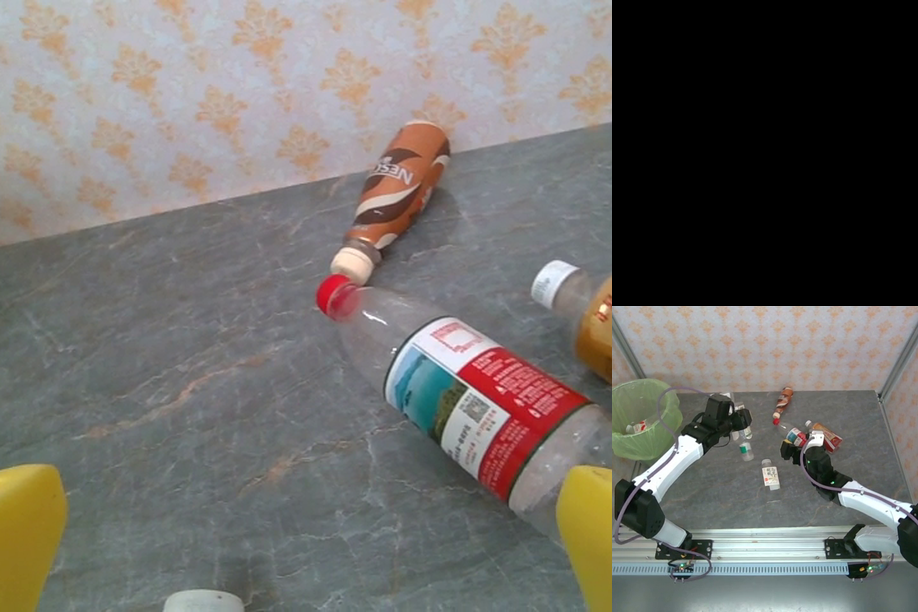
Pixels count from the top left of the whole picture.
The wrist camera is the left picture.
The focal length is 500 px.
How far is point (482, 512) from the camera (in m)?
0.264
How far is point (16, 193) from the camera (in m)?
0.660
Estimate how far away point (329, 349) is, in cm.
37.9
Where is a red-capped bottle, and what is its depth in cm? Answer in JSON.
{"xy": [471, 396], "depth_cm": 24.8}
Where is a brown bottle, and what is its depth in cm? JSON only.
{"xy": [394, 192], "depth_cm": 41.2}
